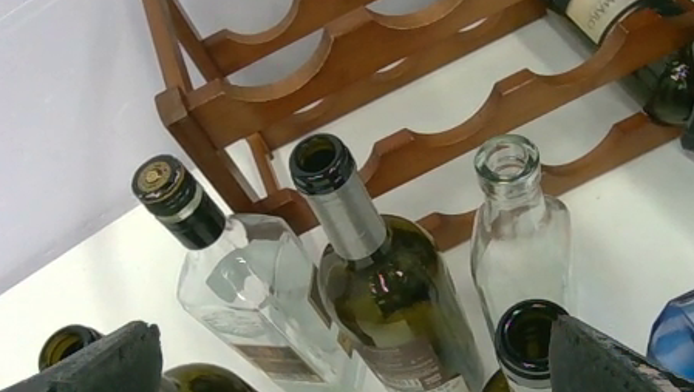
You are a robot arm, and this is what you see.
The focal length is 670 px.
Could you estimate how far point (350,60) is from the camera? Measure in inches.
about 15.6 inches

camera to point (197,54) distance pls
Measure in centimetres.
about 58.5 centimetres

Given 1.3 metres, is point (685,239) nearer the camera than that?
yes

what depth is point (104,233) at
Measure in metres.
about 0.731 metres

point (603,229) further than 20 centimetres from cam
yes

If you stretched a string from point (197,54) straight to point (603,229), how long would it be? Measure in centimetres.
about 37.5 centimetres

